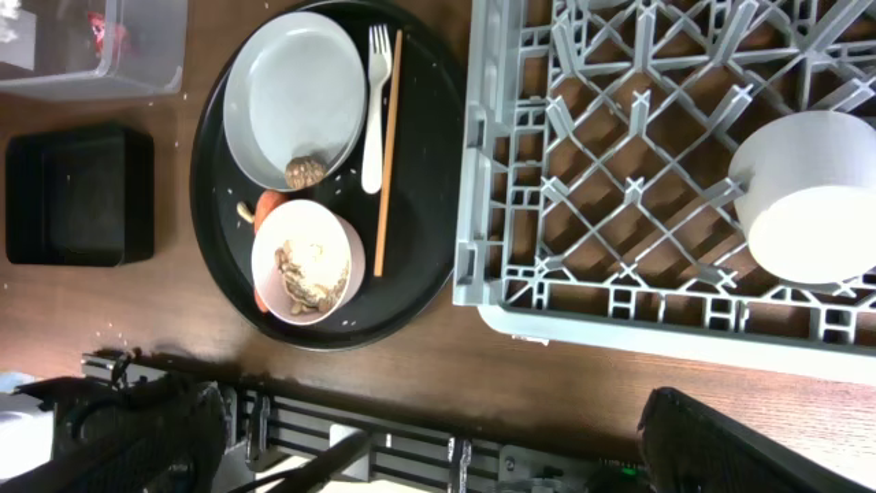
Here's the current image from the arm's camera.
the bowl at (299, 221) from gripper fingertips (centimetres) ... 38
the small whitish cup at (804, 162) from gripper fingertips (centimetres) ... 25
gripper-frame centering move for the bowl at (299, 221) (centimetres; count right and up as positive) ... (-14, -9)
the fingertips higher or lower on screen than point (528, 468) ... higher
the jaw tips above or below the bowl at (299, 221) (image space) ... below
